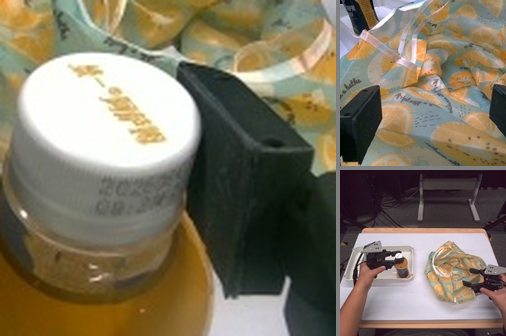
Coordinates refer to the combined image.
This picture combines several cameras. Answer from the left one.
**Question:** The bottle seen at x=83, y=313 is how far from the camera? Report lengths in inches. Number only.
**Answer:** 3.6

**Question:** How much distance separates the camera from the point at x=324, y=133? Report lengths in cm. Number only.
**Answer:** 27.8

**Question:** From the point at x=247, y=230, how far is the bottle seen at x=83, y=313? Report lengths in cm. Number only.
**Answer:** 3.1

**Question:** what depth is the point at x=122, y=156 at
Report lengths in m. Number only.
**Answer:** 0.079

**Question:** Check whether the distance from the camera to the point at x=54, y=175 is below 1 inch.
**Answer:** No.

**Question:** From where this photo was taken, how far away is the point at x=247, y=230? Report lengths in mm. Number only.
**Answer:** 83

